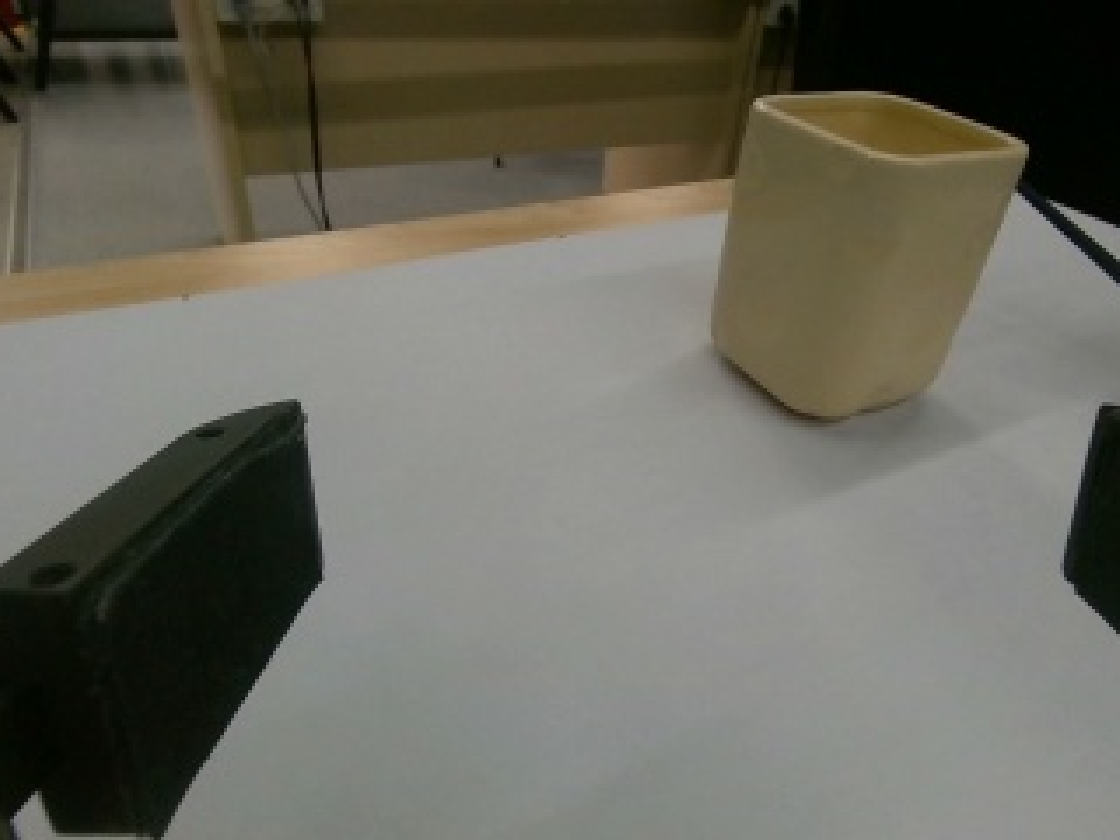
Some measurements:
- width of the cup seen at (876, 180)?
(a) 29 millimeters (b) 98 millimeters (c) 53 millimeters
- (b) 98 millimeters
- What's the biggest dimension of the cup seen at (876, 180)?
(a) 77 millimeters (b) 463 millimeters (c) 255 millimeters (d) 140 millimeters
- (d) 140 millimeters
